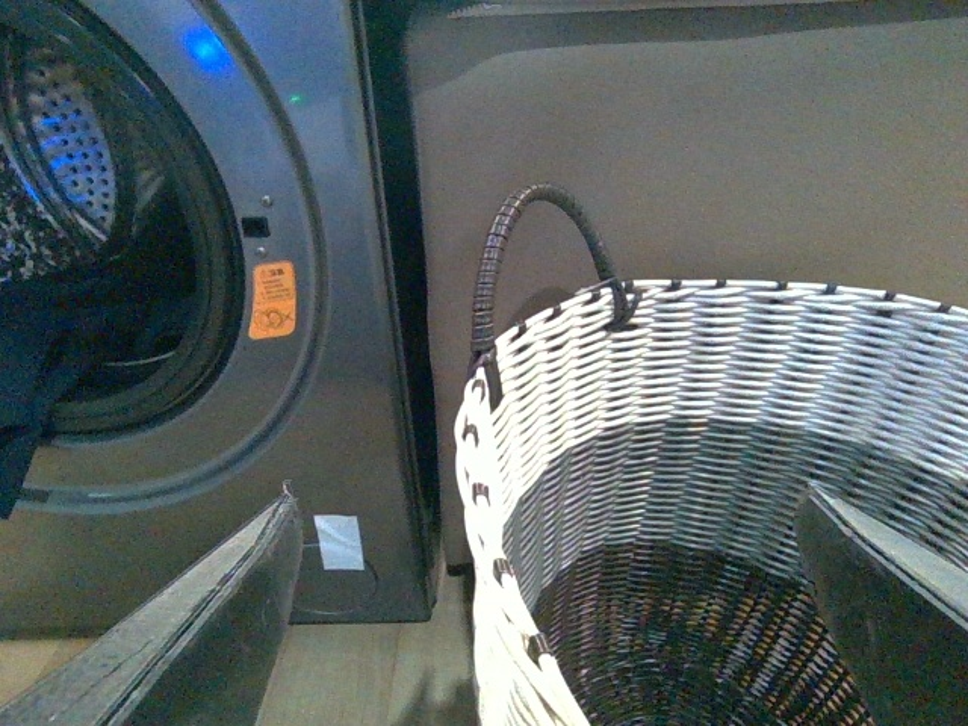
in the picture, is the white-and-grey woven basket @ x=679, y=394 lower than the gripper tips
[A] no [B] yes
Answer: A
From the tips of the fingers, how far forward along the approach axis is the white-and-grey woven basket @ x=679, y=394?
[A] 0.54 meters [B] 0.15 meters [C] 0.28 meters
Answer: C
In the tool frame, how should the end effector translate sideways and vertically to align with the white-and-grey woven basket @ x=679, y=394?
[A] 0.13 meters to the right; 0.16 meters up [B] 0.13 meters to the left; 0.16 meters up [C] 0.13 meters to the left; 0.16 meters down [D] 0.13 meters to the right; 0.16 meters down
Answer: D
